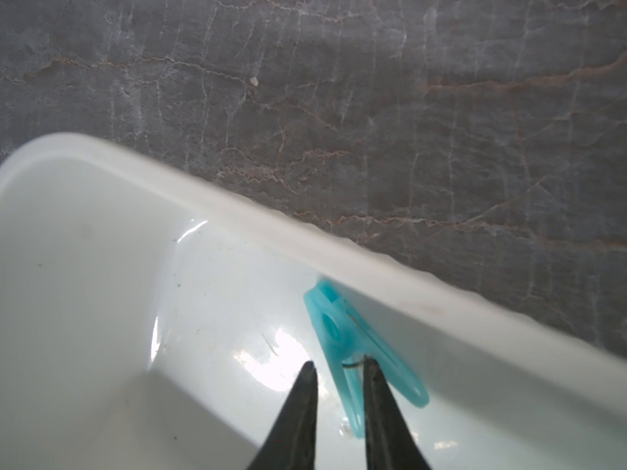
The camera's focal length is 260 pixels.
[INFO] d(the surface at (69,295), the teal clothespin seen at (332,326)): 10 centimeters.
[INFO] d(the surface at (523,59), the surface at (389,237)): 7 centimeters.
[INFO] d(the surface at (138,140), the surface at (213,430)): 15 centimeters.
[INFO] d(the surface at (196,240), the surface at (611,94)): 17 centimeters.
